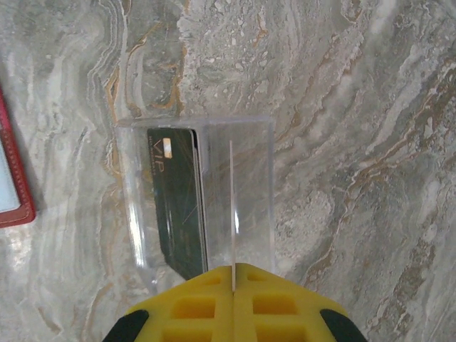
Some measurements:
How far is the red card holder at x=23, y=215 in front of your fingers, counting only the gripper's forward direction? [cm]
about 7.4 cm
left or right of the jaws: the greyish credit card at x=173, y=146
left
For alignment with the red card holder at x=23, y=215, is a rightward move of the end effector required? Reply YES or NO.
NO
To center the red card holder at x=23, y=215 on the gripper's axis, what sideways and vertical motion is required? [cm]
left: 12.8 cm; down: 2.6 cm
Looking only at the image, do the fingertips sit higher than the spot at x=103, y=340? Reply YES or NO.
YES
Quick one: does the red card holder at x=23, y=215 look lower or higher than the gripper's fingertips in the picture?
higher
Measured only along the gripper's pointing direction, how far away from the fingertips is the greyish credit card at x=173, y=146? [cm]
about 7.3 cm
